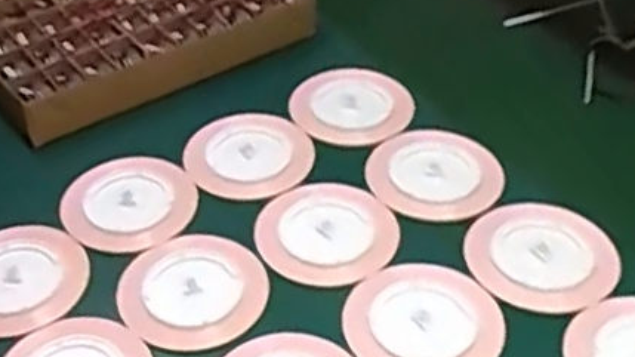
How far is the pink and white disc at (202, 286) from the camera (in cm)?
59.6
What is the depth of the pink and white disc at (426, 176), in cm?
66.4
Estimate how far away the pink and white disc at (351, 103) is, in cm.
72.3
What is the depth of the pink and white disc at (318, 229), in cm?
62.5
